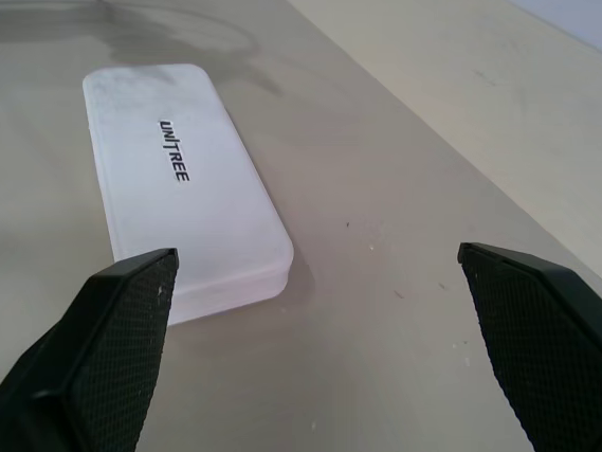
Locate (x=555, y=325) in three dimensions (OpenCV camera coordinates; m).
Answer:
(0.041, 0.016, 0.069)

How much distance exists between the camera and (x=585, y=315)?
0.215 ft

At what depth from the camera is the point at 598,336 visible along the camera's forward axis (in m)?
0.06

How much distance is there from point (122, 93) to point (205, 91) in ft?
0.17

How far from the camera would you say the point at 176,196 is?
0.21 m

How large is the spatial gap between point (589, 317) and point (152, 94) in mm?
259

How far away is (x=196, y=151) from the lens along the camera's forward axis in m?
0.23

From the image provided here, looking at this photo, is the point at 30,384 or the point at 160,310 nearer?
the point at 30,384

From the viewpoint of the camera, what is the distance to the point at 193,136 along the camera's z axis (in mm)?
241

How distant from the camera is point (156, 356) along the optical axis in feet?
0.28

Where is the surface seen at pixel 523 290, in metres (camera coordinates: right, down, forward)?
(0.041, 0.012, 0.077)

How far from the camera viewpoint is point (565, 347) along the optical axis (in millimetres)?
66

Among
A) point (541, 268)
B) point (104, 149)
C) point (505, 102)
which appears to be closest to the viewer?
point (541, 268)

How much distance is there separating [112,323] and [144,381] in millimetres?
19

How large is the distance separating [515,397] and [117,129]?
22.9 centimetres

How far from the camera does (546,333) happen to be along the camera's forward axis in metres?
0.07

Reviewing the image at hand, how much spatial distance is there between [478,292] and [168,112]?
21.5 centimetres

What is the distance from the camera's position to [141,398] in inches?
2.97

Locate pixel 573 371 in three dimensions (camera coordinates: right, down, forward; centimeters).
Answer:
(4.2, 2.2, 6.5)

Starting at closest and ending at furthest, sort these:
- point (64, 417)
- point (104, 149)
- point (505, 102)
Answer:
point (64, 417) < point (104, 149) < point (505, 102)

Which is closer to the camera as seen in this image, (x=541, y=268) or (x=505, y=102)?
(x=541, y=268)

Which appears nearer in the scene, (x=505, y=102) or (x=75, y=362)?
(x=75, y=362)
